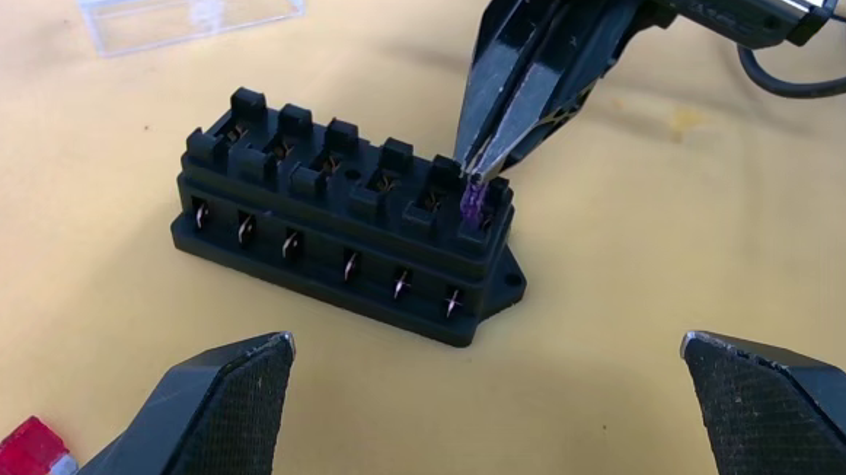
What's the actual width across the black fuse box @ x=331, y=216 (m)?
approximately 0.046 m
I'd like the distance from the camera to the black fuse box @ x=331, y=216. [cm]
approximately 15.4 cm
